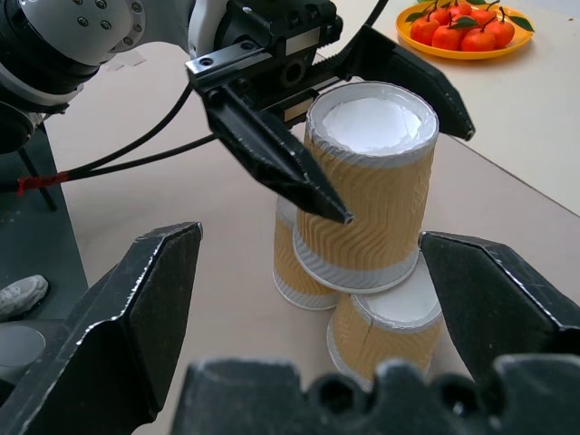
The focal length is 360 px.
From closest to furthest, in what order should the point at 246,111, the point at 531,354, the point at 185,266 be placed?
the point at 531,354
the point at 185,266
the point at 246,111

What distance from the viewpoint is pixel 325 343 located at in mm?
250

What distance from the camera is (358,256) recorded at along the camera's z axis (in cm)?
17.3

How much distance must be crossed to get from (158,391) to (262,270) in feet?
0.742

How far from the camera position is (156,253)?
72 millimetres

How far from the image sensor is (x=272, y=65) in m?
0.154

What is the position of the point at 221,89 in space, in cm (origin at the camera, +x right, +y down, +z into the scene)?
(-2.5, -4.9, 13.9)

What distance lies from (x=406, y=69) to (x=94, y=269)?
27.8 cm

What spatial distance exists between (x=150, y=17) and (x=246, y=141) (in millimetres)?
120

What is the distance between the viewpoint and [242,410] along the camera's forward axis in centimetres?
4.5

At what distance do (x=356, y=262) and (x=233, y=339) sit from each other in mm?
126

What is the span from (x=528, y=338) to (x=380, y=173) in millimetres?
88

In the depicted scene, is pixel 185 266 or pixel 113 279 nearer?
pixel 113 279

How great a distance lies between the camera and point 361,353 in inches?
8.13

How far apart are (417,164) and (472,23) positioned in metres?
0.472

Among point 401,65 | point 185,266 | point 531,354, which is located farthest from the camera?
point 401,65

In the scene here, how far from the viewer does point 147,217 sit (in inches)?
13.21

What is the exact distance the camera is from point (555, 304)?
0.062 m

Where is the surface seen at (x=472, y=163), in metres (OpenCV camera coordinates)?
(0.190, -0.053, 0.361)

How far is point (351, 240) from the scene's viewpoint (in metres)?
0.168

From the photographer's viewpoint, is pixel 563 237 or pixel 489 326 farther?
pixel 563 237

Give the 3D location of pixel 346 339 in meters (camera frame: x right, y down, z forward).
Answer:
(0.037, 0.074, 0.213)

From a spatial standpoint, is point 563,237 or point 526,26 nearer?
point 563,237
